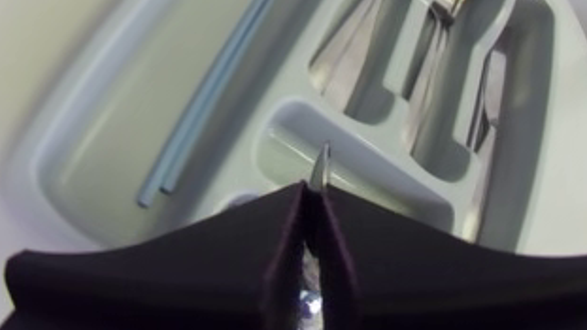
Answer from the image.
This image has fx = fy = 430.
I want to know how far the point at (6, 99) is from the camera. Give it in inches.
7.4
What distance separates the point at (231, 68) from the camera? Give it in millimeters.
242
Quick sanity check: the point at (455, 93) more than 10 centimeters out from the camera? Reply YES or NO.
YES
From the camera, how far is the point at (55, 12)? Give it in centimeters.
20.6
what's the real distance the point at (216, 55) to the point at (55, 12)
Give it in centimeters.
10.0
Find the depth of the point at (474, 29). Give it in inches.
12.4
